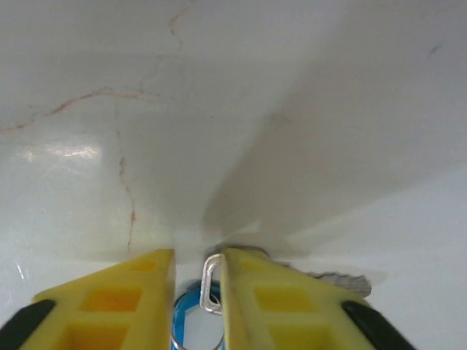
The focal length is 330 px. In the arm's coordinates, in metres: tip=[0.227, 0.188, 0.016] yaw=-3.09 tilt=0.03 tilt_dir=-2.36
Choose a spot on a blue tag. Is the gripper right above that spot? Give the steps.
Blue tag: pixel (189, 320)
Spot straight below the gripper: (198, 257)
Error right in the image ≈ -0.002 m
Error up in the image ≈ -0.029 m
Image right, in the arm's axes = (cos(yaw), sin(yaw)) = (cos(-3.09), sin(-3.09)) = (-0.999, -0.052)
Image up, in the arm's axes = (-sin(yaw), cos(yaw)) = (0.052, -0.999)
Move = error right × image right + error up × image up = -0.002 × (-0.999, -0.052) + (-0.029) × (0.052, -0.999) = (0.000, 0.029) m
Goal = tip + move = (0.227, 0.188) + (0.000, 0.029) = (0.227, 0.217) m
Distance to move = √(0.000² + 0.029²) = 0.029 m
Lined up (within 0.02 m)? 0.029 ≥ 0.02, so no
